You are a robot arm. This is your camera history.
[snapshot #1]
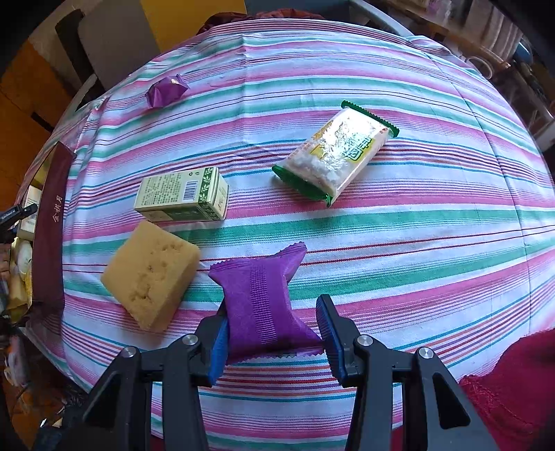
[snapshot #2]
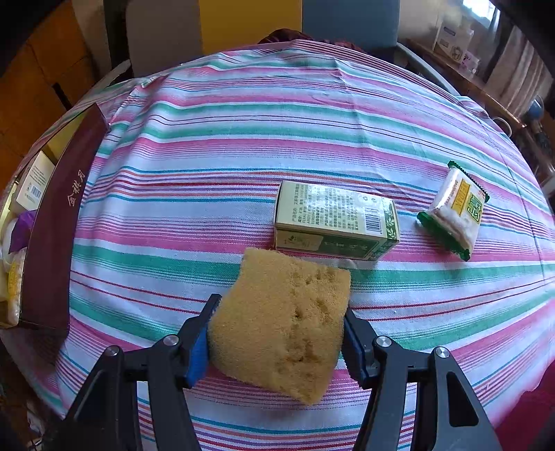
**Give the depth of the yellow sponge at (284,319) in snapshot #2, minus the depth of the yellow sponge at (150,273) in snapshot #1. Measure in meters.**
-0.039 metres

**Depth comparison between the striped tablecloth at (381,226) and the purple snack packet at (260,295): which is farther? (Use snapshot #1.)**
the striped tablecloth

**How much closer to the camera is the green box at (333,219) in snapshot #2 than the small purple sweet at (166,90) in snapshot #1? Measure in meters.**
0.083 metres

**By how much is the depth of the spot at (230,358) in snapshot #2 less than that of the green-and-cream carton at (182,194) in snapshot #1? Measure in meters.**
0.058 metres

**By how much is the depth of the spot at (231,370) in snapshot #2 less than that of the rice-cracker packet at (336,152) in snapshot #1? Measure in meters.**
0.064 metres

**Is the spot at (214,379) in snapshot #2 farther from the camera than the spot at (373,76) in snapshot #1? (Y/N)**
N

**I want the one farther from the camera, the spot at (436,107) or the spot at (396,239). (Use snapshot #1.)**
the spot at (436,107)

